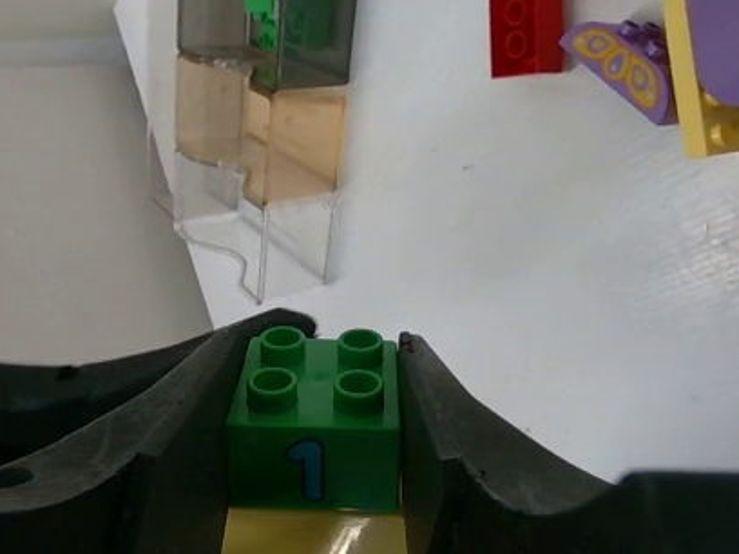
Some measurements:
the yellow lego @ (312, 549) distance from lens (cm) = 13.4
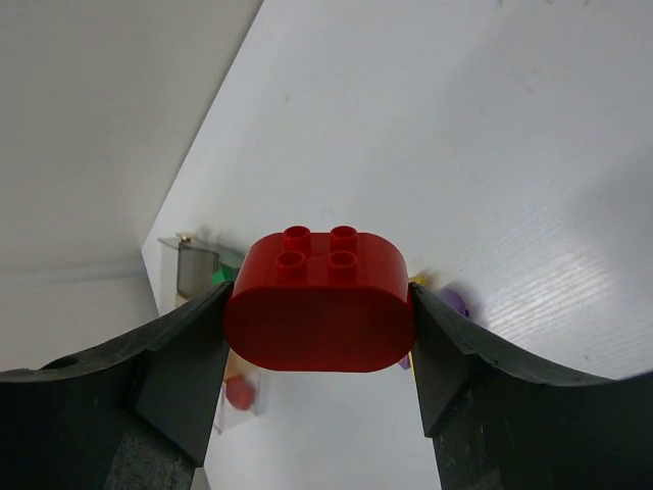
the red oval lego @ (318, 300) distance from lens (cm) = 11.8
